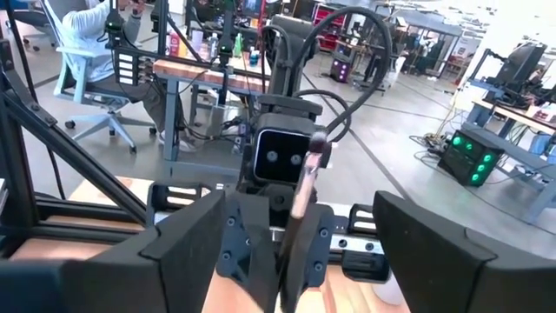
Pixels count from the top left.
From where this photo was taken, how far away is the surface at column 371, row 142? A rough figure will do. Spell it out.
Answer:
three hundred fifty-nine centimetres
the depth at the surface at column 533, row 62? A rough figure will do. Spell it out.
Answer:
three hundred nineteen centimetres
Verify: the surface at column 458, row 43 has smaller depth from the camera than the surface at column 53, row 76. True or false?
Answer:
false
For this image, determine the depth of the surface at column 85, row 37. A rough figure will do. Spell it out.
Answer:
one hundred forty-six centimetres
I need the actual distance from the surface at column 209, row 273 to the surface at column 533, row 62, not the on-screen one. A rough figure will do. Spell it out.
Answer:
four hundred forty-two centimetres
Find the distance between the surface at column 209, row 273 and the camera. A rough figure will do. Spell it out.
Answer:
nine centimetres
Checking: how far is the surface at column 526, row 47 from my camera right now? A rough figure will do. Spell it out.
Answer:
three hundred twenty-seven centimetres
